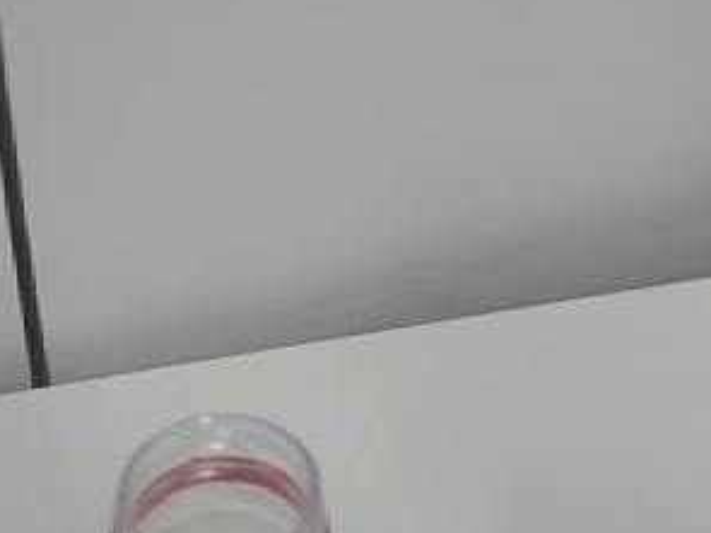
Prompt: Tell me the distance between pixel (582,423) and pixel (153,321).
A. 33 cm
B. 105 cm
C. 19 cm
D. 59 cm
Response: C. 19 cm

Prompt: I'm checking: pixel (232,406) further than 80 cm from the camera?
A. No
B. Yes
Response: A. No

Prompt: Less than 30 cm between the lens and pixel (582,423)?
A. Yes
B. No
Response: B. No

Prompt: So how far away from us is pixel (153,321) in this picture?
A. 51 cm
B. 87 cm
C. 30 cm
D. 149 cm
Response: A. 51 cm

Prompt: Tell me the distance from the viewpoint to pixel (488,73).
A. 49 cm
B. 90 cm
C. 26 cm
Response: A. 49 cm

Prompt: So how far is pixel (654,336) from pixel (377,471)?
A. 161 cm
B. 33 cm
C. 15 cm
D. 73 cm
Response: C. 15 cm

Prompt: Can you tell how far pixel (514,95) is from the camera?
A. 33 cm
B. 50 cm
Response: B. 50 cm

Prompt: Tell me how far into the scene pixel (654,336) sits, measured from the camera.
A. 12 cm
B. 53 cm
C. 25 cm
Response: B. 53 cm

